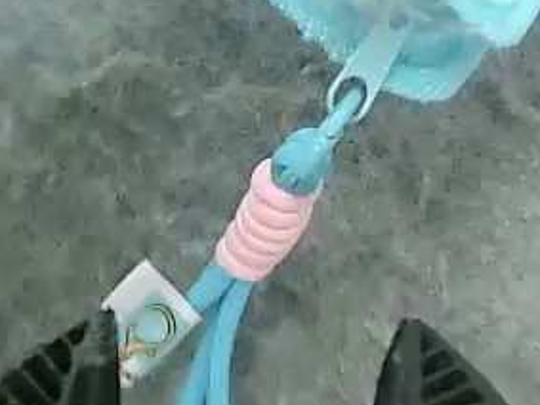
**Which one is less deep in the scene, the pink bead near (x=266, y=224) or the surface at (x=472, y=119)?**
The pink bead near (x=266, y=224)

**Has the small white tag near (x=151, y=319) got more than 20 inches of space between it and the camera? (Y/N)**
N

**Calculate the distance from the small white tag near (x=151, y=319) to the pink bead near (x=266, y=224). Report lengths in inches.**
Roughly 2.0 inches

